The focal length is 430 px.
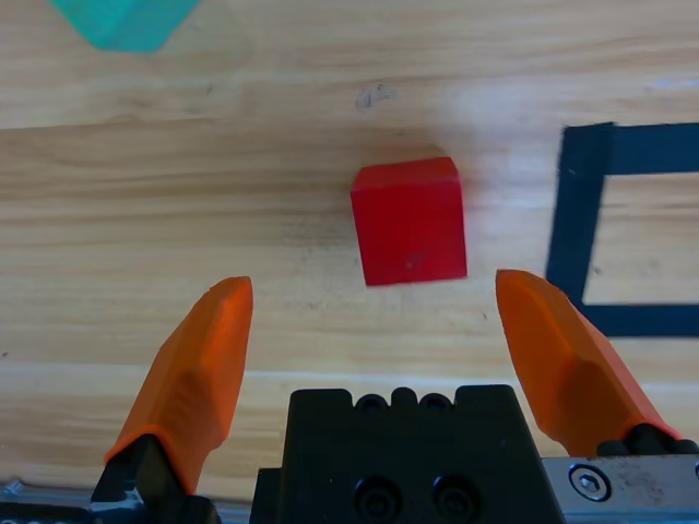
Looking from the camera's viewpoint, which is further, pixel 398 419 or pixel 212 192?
pixel 212 192

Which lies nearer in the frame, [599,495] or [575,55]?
[599,495]

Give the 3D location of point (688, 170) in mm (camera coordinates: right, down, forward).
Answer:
(140, -39, 175)

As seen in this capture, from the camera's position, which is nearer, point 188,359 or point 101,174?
point 188,359

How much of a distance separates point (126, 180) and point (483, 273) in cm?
17.9

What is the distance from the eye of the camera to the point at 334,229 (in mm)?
205

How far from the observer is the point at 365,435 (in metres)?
0.071

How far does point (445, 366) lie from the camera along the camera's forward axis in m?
0.230

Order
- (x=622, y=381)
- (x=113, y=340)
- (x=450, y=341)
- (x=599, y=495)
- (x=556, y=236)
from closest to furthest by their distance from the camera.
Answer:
(x=599, y=495) < (x=622, y=381) < (x=556, y=236) < (x=450, y=341) < (x=113, y=340)

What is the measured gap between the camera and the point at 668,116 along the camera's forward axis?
0.551ft

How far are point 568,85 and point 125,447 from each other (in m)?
0.188

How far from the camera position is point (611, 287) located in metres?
0.200

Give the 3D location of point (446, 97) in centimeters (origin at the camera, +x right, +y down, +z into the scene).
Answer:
(4.0, -6.9, 17.5)

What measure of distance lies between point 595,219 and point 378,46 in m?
0.120

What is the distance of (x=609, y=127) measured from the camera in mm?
172

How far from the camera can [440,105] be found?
0.579 ft

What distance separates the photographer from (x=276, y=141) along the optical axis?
0.191 metres

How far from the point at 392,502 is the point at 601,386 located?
0.056 meters

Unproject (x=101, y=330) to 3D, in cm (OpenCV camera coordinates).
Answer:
(-14.5, 3.8, 24.9)

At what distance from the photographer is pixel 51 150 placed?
0.206 m

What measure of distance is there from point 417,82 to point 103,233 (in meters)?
0.173

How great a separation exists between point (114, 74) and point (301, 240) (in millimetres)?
111

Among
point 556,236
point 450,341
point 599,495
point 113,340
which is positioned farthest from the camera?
point 113,340
